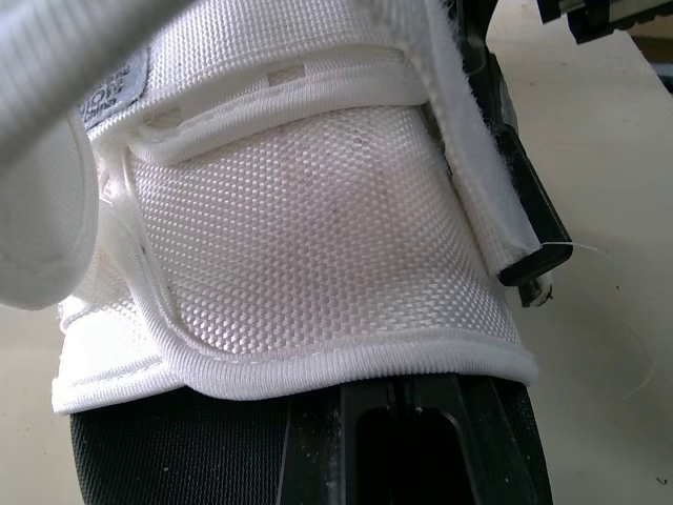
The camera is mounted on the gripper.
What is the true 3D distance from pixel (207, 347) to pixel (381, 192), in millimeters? 36
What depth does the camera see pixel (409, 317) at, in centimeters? 6.2
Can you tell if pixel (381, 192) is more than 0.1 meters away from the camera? Nope
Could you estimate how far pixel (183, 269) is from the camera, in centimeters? 6.7
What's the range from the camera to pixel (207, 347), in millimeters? 62
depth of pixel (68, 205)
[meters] 0.072
